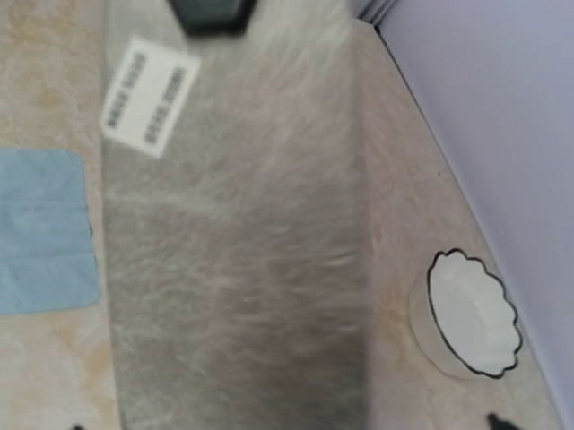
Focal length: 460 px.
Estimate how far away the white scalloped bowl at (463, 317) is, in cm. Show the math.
Physical size ≈ 12.9 cm
Edge pixels: (434, 261), (492, 377)
Apparent size = √((492 - 434)² + (377 - 261)²) = 130 px
Distance from the camera = focal length × physical size / apparent size = 460 × 12.9 / 130 = 45.6 cm
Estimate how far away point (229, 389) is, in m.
0.113
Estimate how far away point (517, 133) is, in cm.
59.6
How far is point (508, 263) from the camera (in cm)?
60.1
